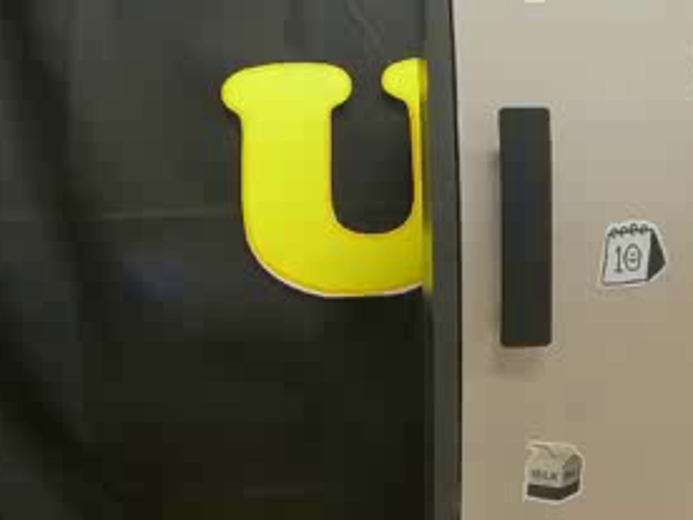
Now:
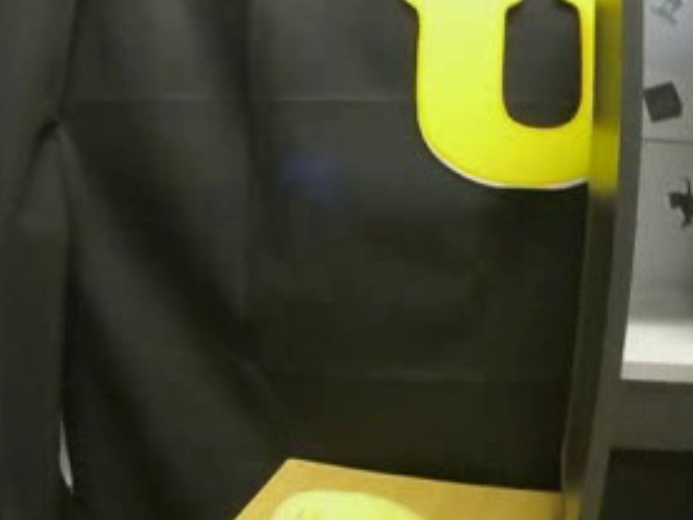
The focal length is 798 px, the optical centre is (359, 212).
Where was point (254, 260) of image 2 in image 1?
[94, 381]
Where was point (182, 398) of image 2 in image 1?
out of view
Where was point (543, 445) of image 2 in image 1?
out of view
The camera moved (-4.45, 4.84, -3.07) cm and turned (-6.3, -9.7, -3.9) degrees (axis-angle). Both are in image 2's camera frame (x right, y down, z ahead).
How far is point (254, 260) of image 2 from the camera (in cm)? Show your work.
In image 1: (94, 381)
Lens distortion: too large to triangulate
Estimated depth ≈ 108.8 cm
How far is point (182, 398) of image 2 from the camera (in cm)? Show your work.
In image 1: out of view, so can't triangulate
Estimated depth ≈ 115.1 cm
